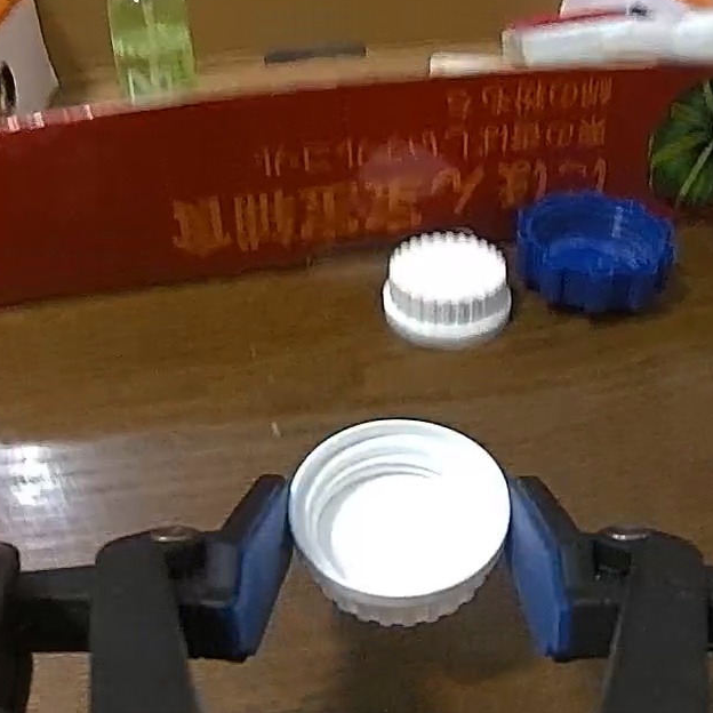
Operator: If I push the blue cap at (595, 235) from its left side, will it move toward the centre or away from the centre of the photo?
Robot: away from the centre
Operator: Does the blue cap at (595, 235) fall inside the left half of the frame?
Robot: no
